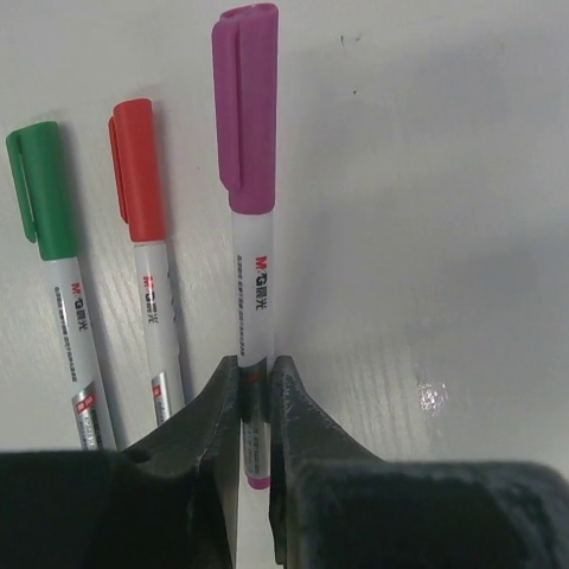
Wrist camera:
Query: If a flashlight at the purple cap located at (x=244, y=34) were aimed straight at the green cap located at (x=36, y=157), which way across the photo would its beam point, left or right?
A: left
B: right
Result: A
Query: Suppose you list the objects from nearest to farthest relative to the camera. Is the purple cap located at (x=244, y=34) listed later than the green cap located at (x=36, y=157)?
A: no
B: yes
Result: A
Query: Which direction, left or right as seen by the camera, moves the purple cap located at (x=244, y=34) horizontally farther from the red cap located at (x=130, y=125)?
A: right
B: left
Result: A
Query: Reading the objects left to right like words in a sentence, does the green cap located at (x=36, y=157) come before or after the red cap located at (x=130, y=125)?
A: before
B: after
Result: A
